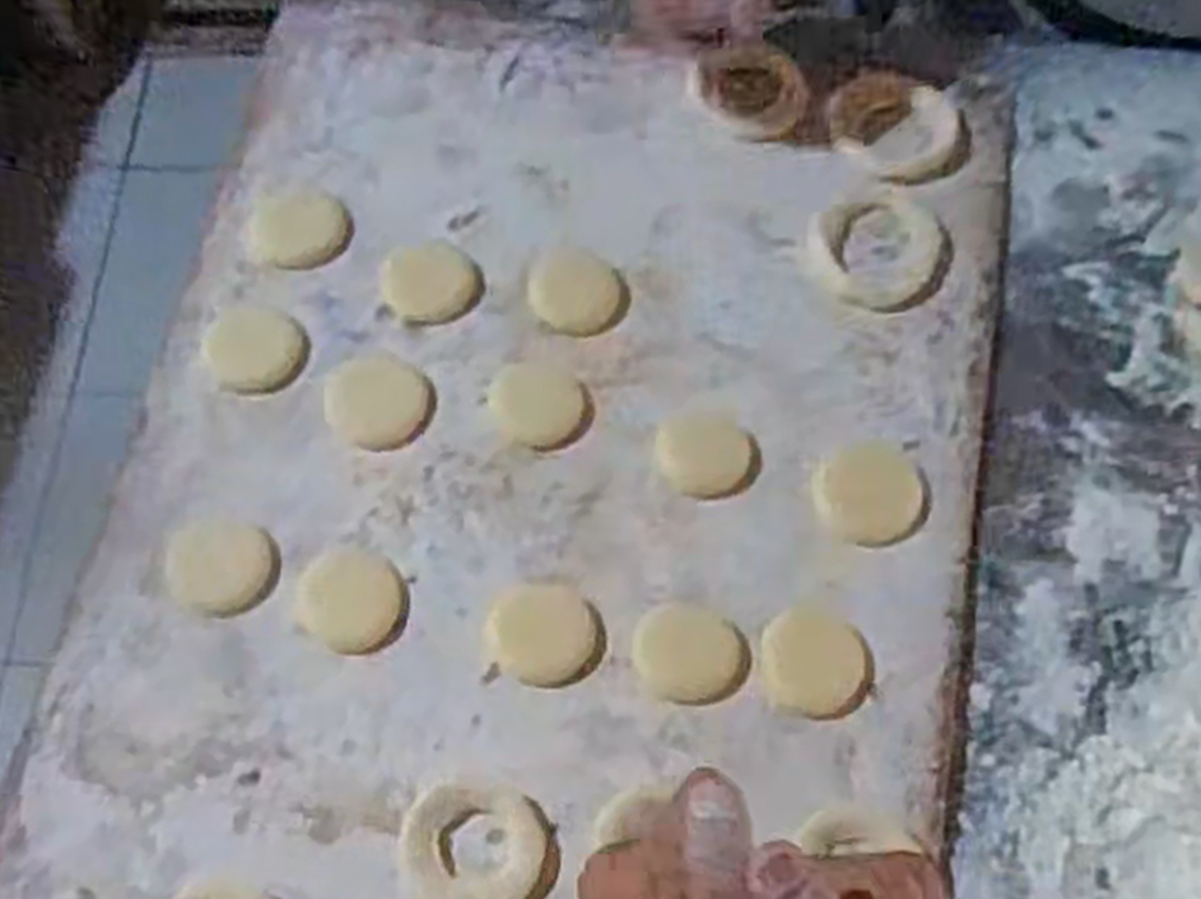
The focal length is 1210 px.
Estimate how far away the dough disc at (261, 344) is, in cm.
62.2
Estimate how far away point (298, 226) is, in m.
0.646
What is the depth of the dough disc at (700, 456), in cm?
59.4
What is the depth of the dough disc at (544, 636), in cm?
56.3
